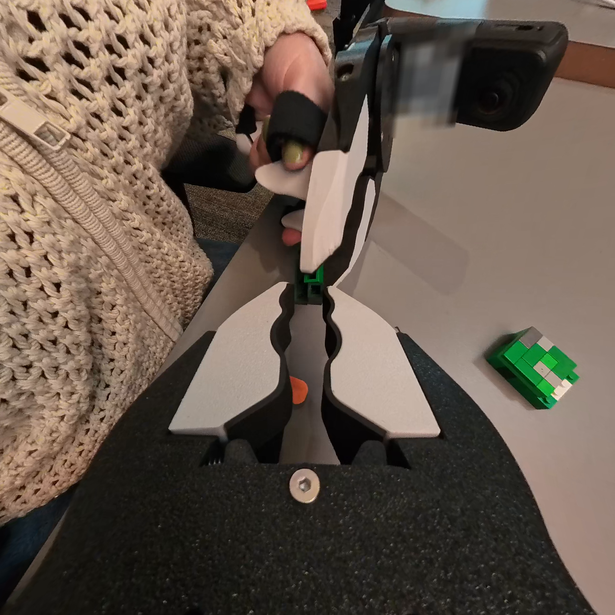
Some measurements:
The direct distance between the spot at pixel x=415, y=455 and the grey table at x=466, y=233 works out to 0.219 meters.
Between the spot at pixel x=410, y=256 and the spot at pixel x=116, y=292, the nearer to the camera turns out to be the spot at pixel x=116, y=292.
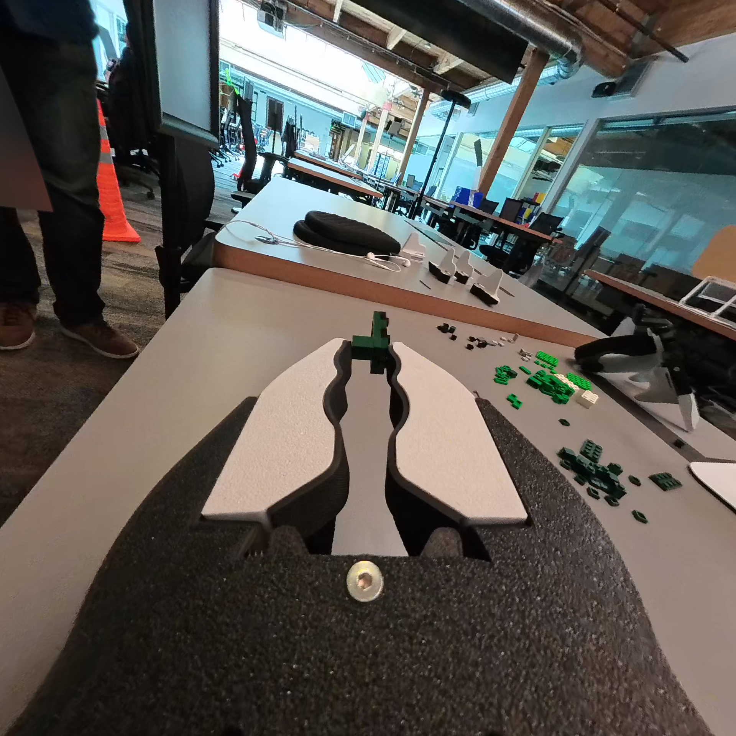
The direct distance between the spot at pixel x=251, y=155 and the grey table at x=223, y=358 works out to 3.068 meters.
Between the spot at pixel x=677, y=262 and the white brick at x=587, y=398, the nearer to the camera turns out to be the white brick at x=587, y=398.
